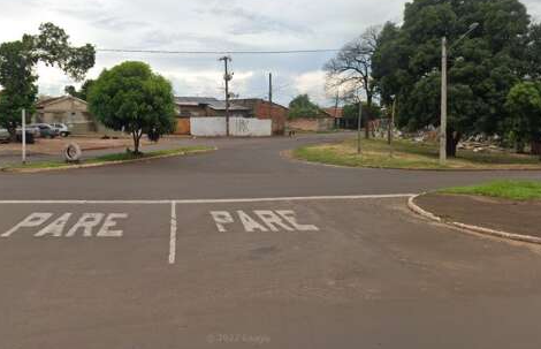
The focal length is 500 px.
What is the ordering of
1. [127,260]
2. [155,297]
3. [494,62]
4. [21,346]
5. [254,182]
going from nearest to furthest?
[21,346] → [155,297] → [127,260] → [254,182] → [494,62]

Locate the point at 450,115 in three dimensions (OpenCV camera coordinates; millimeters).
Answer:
(11270, -3675, 31204)

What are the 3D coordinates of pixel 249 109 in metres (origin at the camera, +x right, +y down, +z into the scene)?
(-3.00, -9.09, 70.22)

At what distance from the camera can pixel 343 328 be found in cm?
484

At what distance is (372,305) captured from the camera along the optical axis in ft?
18.1

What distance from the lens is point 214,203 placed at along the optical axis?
43.4ft

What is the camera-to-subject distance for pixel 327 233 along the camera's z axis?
9459mm

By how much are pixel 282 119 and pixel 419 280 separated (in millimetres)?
65729

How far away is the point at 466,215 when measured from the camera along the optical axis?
35.8ft

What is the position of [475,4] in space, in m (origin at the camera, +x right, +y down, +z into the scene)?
(14.20, -11.78, 34.35)

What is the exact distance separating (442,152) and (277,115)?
44.7 meters

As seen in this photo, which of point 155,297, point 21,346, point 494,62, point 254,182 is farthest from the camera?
point 494,62

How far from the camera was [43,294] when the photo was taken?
225 inches

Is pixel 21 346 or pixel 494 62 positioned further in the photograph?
pixel 494 62

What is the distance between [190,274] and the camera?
6.58 m

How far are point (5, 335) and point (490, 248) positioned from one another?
7.22 m

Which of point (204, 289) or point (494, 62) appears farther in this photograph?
point (494, 62)

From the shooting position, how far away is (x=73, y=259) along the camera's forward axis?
726 cm

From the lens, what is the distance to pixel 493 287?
248 inches

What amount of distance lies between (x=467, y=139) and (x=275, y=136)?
22.4m

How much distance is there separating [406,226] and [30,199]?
31.7 feet

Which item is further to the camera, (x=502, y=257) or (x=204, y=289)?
(x=502, y=257)

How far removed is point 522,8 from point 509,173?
15786 millimetres
